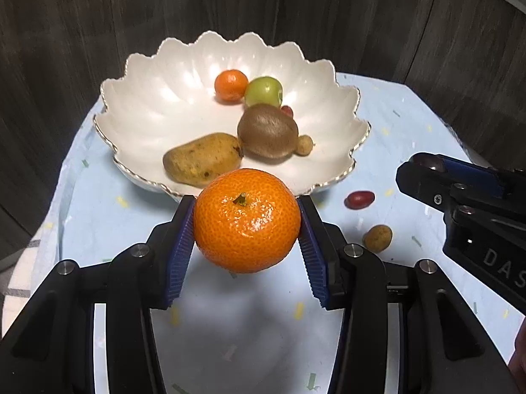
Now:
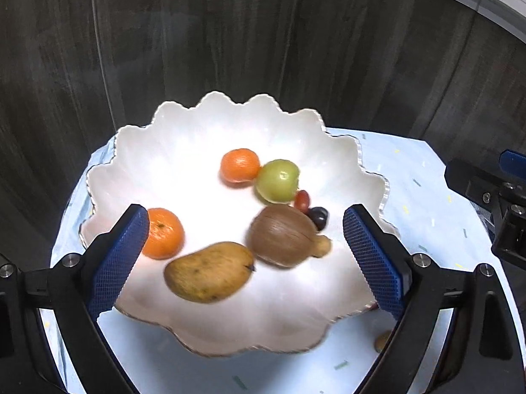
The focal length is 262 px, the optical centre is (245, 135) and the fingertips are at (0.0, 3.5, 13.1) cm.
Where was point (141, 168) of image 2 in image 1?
[146, 89]
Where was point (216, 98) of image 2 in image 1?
[210, 37]
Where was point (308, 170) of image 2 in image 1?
[292, 92]
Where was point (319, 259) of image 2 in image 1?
[301, 157]
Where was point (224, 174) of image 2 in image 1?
[217, 92]
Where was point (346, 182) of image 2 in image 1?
[324, 97]
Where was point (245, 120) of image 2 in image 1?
[236, 53]
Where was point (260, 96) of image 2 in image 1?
[248, 34]
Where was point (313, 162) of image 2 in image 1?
[296, 84]
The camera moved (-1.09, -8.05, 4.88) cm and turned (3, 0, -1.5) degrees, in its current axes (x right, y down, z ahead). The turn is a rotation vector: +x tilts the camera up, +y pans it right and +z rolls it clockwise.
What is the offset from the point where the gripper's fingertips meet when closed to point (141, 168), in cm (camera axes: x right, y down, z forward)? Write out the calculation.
Match in image 1: (146, 89)
Lens distortion: too large to triangulate
Depth by eye ≈ 25.9 cm
Right of the camera ≈ -11.0 cm
Down from the camera ≈ 3.5 cm
Offset = (right, down, depth) − fingertips = (-11.0, 3.5, 25.9) − (0.0, 3.5, 13.1) = (-11.0, 0.0, 12.8) cm
Would closing now pinch that exact spot? no
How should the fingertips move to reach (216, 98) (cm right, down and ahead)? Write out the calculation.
Match in image 1: (210, 37)
Lens distortion: too large to triangulate
Depth by eye ≈ 31.7 cm
Right of the camera = (x − centre x) × depth / focal length = (216 − 245) × 31.7 / 262 = -3.5 cm
Down from the camera = (y − centre y) × depth / focal length = (98 − 135) × 31.7 / 262 = -4.5 cm
Offset = (right, down, depth) − fingertips = (-3.5, -4.5, 31.7) − (0.0, 3.5, 13.1) = (-3.5, -8.0, 18.6) cm
Would closing now pinch that exact spot? no
